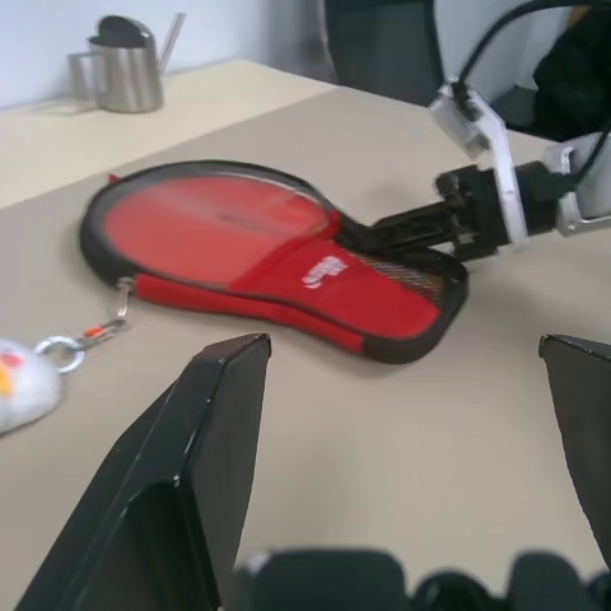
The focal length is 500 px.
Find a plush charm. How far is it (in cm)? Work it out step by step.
Position in the image: (8, 382)
Edges: (10, 341), (10, 429)
Size in pixels = 429 - 341 = 88 px
Real size: about 4.3 cm
Depth = focal length * real size / size in pixels = 500 * 4.3 / 88 = 24.4 cm
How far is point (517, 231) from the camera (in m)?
0.312
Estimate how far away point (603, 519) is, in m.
0.076
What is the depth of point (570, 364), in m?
0.092
